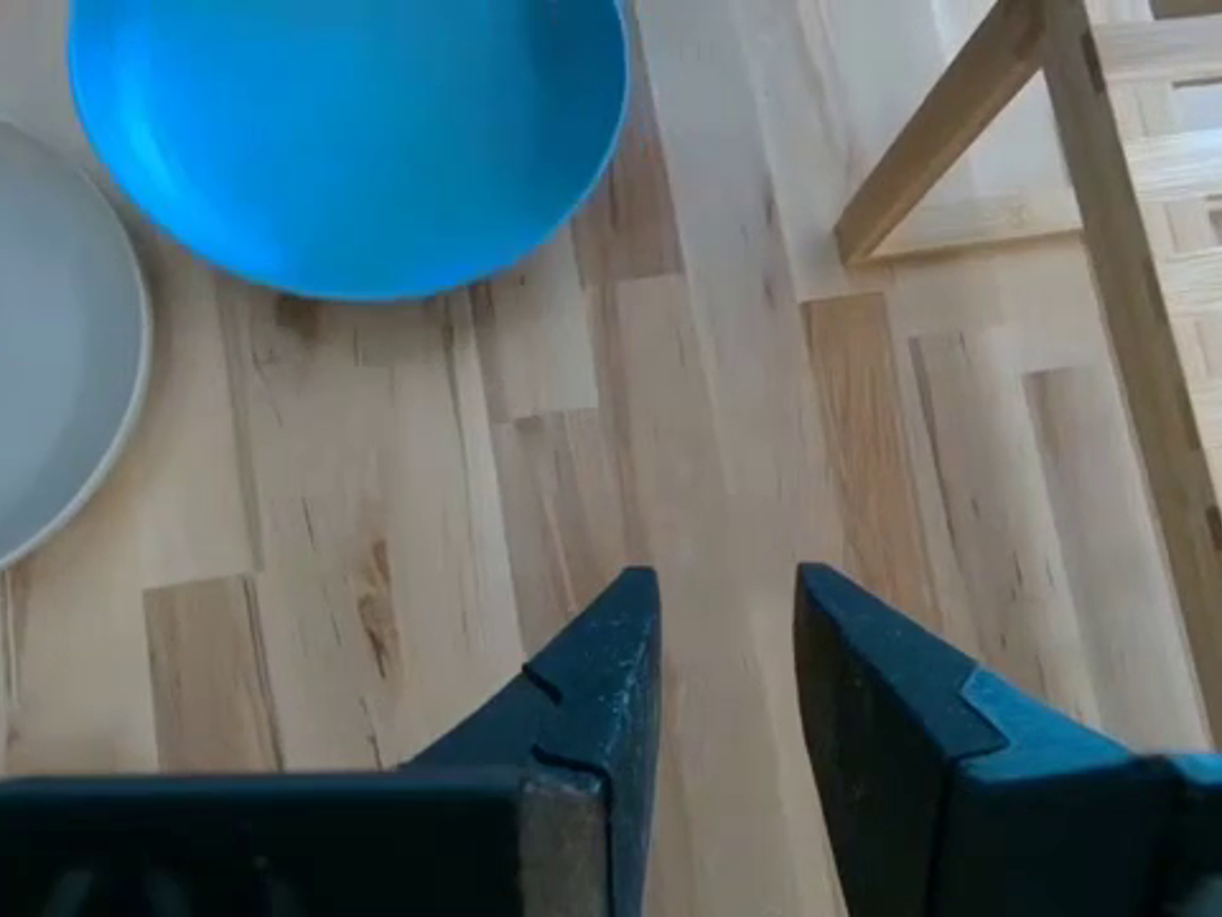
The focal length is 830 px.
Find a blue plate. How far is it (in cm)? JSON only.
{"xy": [360, 141], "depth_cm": 32.2}
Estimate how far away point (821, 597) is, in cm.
9.5
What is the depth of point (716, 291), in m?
0.341
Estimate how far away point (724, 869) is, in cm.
30.8
